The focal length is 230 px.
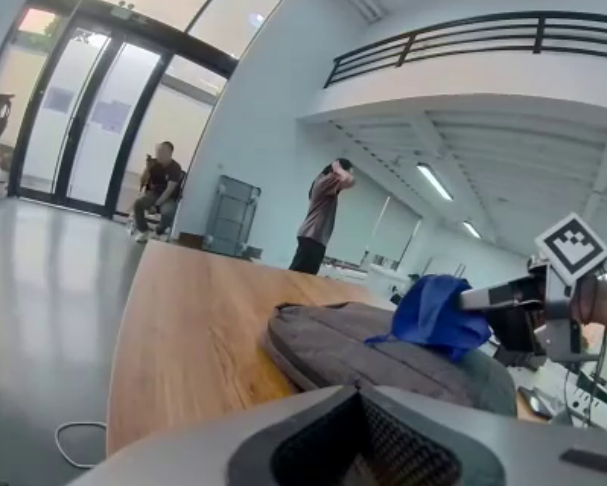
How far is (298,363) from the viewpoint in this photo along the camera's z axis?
277mm

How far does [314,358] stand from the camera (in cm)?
26.4

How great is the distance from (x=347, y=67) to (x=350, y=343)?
4.334 metres

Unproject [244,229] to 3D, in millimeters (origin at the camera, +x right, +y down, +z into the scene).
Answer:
(-928, -220, 3662)

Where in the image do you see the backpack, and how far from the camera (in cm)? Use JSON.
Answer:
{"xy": [344, 345], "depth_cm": 26.9}

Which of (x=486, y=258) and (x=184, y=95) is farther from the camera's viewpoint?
(x=486, y=258)

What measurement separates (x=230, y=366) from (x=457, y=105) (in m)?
2.351

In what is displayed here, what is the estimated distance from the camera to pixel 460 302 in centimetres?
23.7

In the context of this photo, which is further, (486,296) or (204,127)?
(204,127)

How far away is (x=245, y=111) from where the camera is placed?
3383 mm

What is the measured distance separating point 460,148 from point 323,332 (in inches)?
128.05

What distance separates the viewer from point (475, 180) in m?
2.995

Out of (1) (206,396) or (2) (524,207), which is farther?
(2) (524,207)

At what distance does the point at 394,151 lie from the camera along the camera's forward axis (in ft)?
12.355

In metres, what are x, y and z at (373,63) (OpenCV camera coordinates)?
(0.861, -2.606, 2.806)

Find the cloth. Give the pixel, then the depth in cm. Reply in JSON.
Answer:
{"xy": [431, 311], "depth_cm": 24.3}

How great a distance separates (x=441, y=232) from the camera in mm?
5412

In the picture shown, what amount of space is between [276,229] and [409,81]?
2943 mm

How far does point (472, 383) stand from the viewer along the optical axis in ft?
0.580
